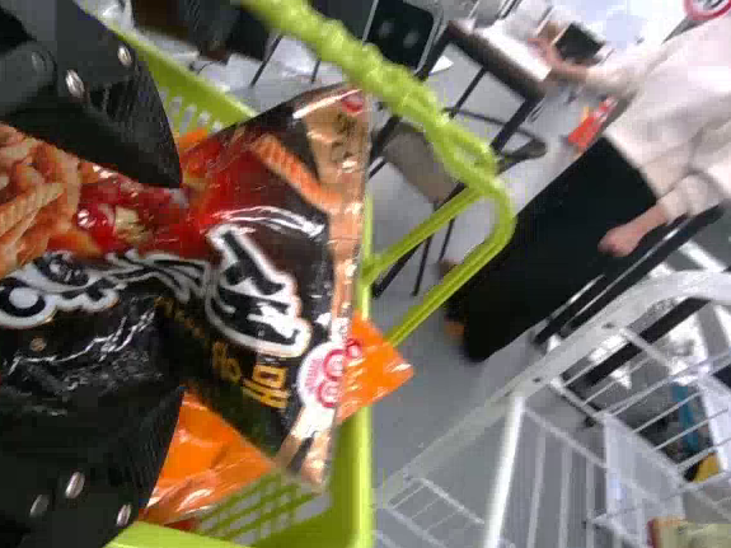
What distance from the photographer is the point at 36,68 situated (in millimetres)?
103

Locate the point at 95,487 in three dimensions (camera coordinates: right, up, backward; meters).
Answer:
(-0.060, -0.048, -0.110)

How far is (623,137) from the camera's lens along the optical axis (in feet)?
5.058

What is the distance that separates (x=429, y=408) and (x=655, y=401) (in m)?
1.381

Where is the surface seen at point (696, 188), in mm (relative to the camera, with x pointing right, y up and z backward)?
(952, 246, -1431)

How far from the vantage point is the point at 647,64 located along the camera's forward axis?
1.543m

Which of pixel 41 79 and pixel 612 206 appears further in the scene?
pixel 612 206

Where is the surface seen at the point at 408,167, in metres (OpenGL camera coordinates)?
(0.154, 0.382, -1.799)

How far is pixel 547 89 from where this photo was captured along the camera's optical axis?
1.437 meters

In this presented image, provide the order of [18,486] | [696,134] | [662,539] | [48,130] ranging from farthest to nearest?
[696,134] > [662,539] > [48,130] > [18,486]

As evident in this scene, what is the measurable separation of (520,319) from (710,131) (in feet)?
2.939

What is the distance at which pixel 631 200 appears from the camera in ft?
5.252

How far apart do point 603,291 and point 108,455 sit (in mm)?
2396

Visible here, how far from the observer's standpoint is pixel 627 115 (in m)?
1.553

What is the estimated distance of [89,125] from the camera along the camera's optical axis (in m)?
0.126

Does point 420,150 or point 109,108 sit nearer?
point 109,108

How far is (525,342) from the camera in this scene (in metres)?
2.317

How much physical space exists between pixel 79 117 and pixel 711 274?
36.5 centimetres

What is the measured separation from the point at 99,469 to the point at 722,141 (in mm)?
1673

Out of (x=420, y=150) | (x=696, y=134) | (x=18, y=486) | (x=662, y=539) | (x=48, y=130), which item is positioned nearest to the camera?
(x=18, y=486)

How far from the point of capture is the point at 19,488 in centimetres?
9.4

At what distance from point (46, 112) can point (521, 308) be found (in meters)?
1.949

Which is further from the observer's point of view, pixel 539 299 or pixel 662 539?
pixel 539 299
